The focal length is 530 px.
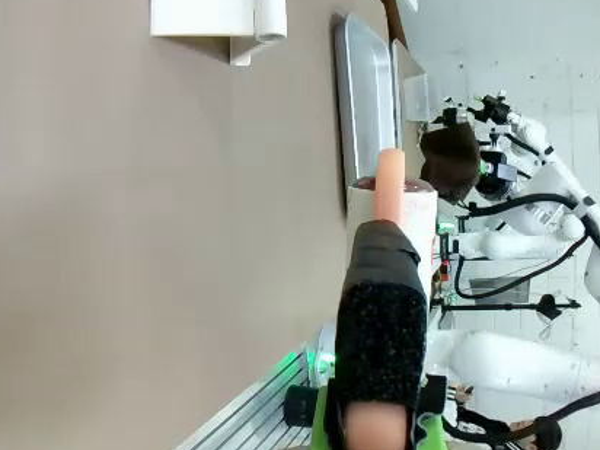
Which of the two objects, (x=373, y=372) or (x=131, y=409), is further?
(x=131, y=409)

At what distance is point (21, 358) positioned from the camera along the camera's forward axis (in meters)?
0.276

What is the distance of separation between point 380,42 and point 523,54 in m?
3.040

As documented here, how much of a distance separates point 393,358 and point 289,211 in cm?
54.3

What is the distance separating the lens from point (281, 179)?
62.4 centimetres

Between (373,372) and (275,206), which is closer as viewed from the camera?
(373,372)

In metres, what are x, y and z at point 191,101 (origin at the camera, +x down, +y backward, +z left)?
(-0.109, -0.452, 0.096)

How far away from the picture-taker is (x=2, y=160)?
27.0 cm

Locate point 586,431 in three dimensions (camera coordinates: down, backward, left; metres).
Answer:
(1.626, -3.516, -2.241)

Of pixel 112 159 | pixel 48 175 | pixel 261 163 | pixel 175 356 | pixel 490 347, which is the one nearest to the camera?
pixel 48 175

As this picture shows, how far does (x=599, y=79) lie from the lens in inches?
129.59

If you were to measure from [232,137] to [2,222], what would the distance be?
0.922ft

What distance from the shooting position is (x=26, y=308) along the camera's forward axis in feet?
0.933

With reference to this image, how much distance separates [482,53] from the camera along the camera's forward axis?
366.1 centimetres

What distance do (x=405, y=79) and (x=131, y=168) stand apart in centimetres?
220.5

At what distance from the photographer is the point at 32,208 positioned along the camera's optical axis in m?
0.292

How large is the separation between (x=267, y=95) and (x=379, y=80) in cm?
52.8

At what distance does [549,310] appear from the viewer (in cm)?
251.5

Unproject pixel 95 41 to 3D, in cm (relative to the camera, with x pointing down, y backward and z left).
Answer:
(-12.9, -33.8, 14.5)

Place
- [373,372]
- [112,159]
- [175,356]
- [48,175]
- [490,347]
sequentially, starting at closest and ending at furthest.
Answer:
[373,372] → [48,175] → [112,159] → [175,356] → [490,347]

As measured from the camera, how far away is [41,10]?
29.0 centimetres

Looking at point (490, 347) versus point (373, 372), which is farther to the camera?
point (490, 347)
